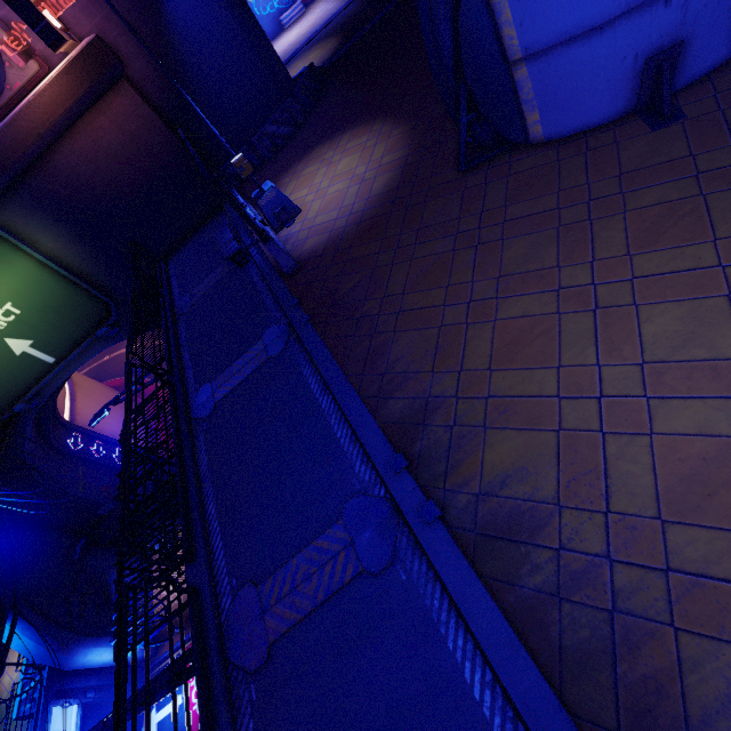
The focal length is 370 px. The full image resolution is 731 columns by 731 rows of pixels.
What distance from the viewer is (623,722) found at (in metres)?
3.05

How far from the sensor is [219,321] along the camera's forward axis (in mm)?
10375

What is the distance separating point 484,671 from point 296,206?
11.2m

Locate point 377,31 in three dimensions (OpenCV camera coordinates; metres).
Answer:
(0.55, -15.44, 16.89)

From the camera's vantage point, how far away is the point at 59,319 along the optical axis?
14664 mm

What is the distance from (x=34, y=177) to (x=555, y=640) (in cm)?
1824

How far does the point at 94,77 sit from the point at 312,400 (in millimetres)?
13038

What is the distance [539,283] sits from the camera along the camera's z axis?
562cm

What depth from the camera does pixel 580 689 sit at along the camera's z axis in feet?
10.7

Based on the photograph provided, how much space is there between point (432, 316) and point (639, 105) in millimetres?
5058

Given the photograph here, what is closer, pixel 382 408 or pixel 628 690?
pixel 628 690

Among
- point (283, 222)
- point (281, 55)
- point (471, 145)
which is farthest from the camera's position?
point (281, 55)

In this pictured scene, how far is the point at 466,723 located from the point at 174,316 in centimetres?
1225

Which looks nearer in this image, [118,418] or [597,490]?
[597,490]

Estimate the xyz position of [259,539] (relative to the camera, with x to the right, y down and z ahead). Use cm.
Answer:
(-171, 282, 592)

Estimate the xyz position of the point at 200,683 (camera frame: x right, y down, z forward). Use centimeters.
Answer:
(-222, 429, 493)

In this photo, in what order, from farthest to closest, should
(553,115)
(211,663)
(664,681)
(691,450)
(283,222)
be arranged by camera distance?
(283,222)
(553,115)
(211,663)
(691,450)
(664,681)

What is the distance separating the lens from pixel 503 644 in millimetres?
3650

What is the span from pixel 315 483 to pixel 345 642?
7.03ft

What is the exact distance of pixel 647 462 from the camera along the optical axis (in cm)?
385

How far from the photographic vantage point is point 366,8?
2025 cm

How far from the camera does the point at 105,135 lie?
12602 millimetres

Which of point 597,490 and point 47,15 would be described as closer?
point 597,490
